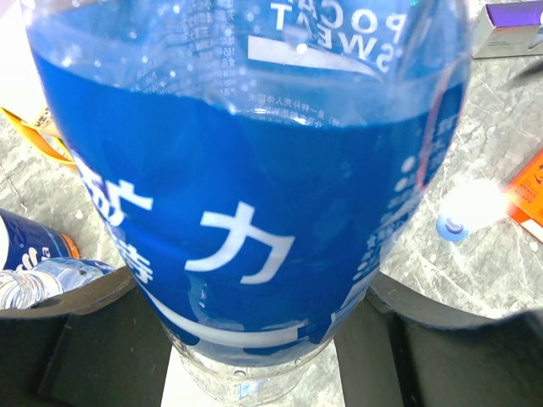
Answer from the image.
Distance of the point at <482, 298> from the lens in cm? 33.1 centimetres
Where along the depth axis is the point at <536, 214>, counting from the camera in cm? 33.2 centimetres
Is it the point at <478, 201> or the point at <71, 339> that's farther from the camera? The point at <478, 201>
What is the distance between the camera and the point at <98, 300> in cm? 7.7 centimetres
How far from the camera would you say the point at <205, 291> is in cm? 6.2 centimetres
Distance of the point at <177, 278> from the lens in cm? 6.2 centimetres
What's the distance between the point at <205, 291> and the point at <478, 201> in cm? 38.8 centimetres
